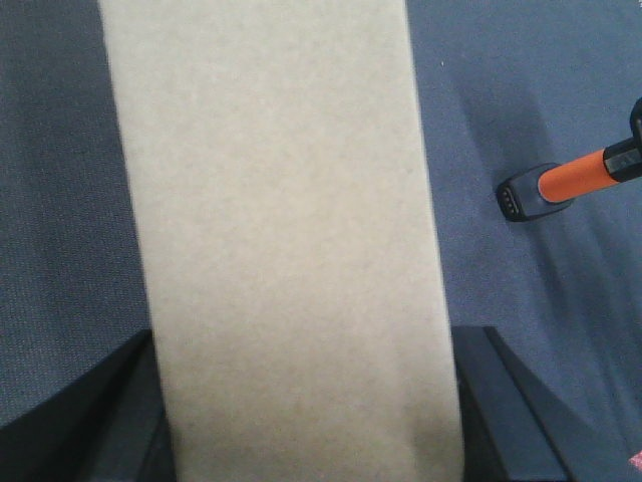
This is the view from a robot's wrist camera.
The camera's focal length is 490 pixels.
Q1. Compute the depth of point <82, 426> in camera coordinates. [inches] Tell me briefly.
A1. I'd say 2.7 inches.

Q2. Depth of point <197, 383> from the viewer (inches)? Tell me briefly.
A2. About 3.1 inches from the camera.

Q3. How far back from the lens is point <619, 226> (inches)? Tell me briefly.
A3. Maybe 21.3 inches.

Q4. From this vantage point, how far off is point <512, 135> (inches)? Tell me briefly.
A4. Roughly 19.8 inches from the viewpoint.

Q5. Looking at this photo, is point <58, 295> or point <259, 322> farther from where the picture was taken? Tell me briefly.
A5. Point <58, 295> is the more distant one.

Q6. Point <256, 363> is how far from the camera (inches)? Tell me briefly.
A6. Roughly 3.1 inches.

